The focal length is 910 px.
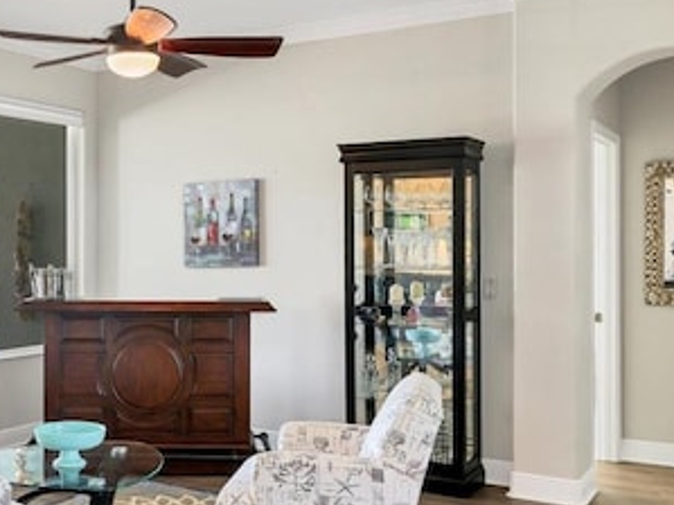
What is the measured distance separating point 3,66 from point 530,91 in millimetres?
3425

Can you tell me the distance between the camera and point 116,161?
6.75m

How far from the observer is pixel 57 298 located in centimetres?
558

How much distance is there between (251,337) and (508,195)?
72.1 inches

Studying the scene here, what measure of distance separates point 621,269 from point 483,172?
1319 mm

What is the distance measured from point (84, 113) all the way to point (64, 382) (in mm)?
2252

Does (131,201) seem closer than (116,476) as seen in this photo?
No

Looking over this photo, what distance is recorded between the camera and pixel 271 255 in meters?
6.24

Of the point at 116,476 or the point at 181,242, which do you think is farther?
the point at 181,242

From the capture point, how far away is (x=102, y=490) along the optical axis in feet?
11.8

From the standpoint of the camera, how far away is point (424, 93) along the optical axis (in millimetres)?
5759

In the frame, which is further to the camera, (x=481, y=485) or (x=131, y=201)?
(x=131, y=201)

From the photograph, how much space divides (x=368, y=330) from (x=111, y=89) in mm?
2808

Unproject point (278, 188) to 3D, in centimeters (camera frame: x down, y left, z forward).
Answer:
(-44, 41, 622)

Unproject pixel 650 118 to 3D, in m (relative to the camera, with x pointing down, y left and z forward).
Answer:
(-0.87, -1.97, 6.19)

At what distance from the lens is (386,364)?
5.60 meters

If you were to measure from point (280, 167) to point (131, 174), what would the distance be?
125 centimetres

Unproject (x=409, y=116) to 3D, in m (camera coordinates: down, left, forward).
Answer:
(-0.86, -0.44, 5.81)

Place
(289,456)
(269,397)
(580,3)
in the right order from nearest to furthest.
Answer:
(289,456)
(580,3)
(269,397)

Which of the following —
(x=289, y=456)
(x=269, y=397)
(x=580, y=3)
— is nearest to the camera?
(x=289, y=456)

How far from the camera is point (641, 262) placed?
6.26m

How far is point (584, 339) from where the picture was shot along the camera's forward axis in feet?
17.5

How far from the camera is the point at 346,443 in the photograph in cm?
403
